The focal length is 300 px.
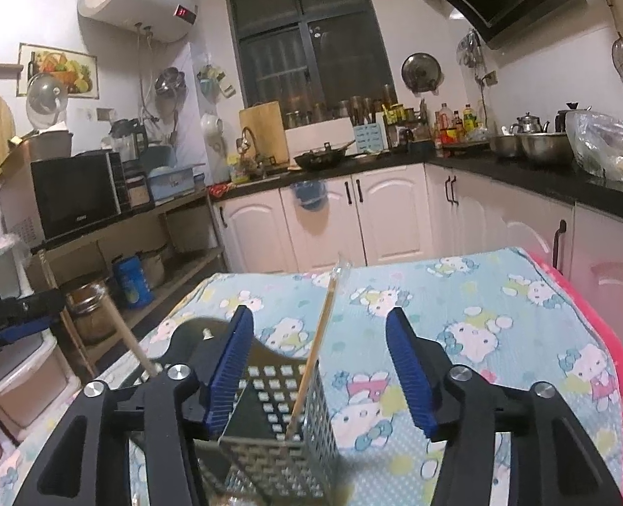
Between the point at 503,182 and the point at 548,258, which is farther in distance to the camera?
the point at 503,182

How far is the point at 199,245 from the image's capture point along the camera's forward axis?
1.84 meters

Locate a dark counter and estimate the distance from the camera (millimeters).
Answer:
[544,182], 452 millimeters

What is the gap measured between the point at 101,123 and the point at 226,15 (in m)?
1.44

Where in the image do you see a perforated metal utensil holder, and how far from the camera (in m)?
(293,448), 0.162 m

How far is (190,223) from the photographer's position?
180.7cm

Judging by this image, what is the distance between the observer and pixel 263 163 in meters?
2.11

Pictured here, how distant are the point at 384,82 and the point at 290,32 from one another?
891mm

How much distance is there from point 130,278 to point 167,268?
1.653 feet

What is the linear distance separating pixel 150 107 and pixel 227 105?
2.050 ft

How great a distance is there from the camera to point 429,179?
1504mm

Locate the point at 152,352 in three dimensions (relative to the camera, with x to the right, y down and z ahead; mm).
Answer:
(-294, 186, 486)

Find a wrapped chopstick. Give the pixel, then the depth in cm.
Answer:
(315,347), 20.9 cm

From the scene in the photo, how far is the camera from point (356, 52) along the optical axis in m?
1.92

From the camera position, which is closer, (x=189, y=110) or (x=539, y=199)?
(x=539, y=199)

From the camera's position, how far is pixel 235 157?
215.0 centimetres

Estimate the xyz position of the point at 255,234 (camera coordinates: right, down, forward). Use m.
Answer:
(-0.334, -0.112, 1.793)

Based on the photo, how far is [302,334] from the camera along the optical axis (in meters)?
0.47

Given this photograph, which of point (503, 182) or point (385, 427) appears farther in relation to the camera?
point (503, 182)

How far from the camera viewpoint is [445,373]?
0.245 ft
